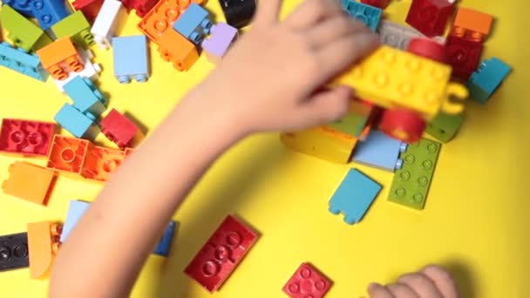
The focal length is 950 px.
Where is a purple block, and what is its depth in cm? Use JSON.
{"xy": [219, 42], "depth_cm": 83.9}
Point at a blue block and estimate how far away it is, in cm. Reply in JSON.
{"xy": [354, 196], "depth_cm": 81.8}
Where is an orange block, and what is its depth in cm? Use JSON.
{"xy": [43, 246], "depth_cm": 81.1}
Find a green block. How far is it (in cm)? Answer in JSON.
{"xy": [415, 174], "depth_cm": 82.2}
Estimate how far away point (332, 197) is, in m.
0.819
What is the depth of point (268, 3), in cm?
65.8
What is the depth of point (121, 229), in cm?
64.6
